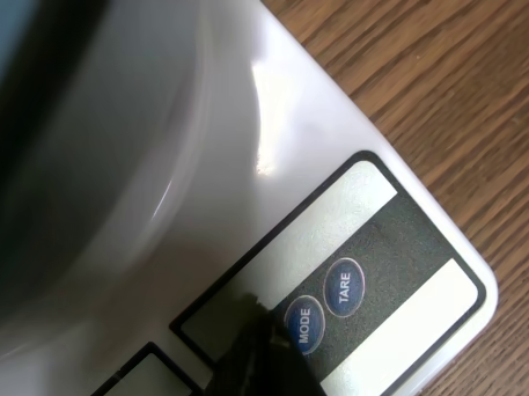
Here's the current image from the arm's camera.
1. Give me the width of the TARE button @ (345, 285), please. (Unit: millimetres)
11 mm
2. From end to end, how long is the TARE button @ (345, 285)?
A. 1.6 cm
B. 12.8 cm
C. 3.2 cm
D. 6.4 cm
A
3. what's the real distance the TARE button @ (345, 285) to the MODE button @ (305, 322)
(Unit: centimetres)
1.4 cm
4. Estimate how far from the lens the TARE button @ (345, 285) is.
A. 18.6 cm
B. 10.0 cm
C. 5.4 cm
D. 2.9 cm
B
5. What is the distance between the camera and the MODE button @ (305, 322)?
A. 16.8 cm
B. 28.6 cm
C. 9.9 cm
C
